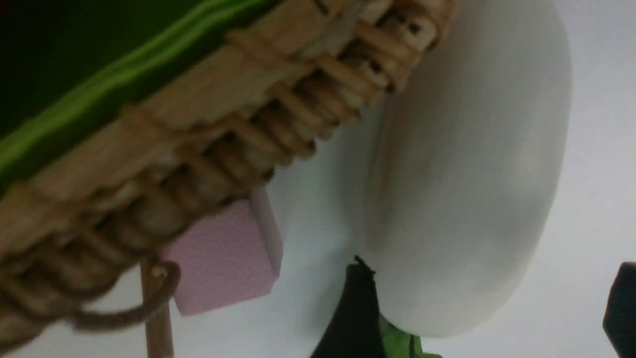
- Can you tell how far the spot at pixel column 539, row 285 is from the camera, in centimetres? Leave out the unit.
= 20.3
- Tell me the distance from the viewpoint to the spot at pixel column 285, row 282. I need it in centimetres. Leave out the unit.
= 19.5
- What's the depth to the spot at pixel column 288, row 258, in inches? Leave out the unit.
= 7.6
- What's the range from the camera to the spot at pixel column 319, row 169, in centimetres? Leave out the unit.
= 18.3
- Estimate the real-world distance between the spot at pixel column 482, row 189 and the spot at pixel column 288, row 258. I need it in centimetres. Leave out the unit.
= 9.2
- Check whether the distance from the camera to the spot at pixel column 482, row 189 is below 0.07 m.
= no
